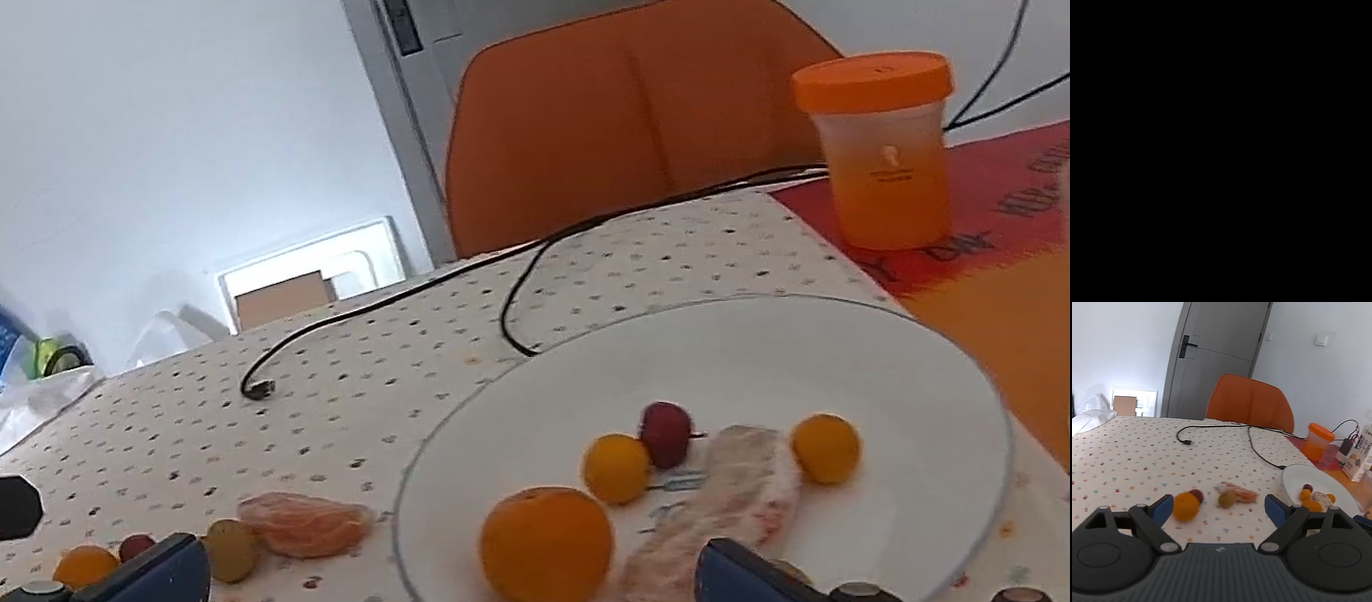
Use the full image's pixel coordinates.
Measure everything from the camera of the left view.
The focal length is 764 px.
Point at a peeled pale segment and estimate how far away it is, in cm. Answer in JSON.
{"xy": [711, 513], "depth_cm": 22.7}
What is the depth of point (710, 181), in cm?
77.3
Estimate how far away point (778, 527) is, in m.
0.211
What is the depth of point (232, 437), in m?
0.453
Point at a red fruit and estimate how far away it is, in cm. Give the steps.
Location: (664, 430)
Opposite edges: (652, 403), (683, 462)
Apparent size = √((683 − 652)² + (462 − 403)²) = 67 px
Physical size ≈ 2.6 cm
Depth = focal length × physical size / apparent size = 764 × 2.6 / 67 = 29.6 cm
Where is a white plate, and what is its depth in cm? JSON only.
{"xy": [928, 400], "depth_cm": 22.6}
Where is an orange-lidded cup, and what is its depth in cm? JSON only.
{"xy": [880, 146], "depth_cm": 37.1}
